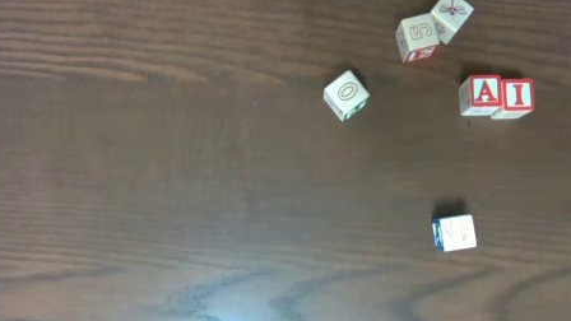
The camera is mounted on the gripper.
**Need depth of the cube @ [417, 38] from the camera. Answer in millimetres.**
About 379 mm.

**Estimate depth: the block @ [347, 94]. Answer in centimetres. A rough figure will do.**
About 37 cm.

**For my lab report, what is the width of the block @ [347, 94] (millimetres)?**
About 34 mm.

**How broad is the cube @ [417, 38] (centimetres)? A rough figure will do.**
About 4 cm.

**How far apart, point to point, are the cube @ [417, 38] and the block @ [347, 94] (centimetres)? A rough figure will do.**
About 8 cm.

